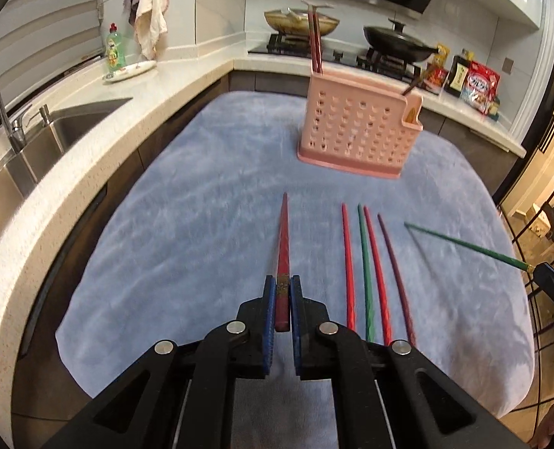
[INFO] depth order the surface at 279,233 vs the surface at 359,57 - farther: surface at 359,57
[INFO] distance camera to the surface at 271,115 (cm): 47.0
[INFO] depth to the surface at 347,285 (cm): 24.0
